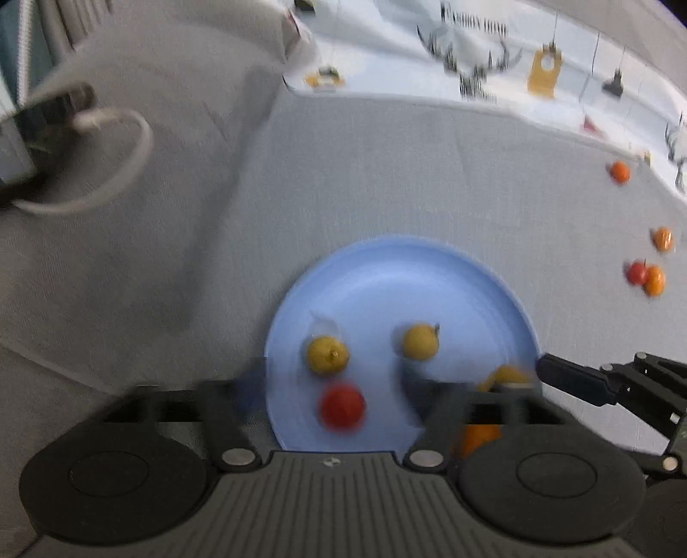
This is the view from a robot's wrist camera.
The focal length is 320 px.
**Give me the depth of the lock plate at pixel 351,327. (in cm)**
This photo doesn't show any lock plate.

**Where in the image can you see the blue plate?**
399,274

**Does the surface at 274,351 sit beyond the 9.6 centimetres mark from the camera? Return a boolean.**
True

